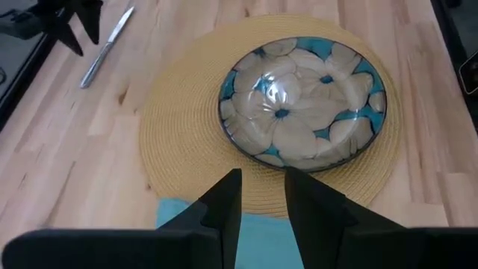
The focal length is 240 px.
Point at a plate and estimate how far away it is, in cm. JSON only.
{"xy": [302, 105], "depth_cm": 32.9}
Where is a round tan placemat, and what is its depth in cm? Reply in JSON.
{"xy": [190, 154], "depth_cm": 33.7}
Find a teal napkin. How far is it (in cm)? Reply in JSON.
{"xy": [267, 250], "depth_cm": 25.0}
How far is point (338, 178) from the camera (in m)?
0.29
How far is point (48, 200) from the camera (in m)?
0.35
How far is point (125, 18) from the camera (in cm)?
52.0
